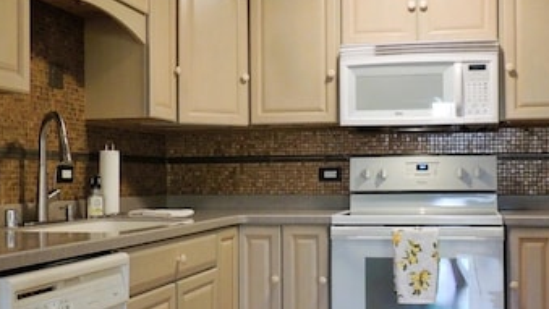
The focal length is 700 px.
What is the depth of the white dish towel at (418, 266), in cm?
301.8
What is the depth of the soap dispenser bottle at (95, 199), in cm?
302.1
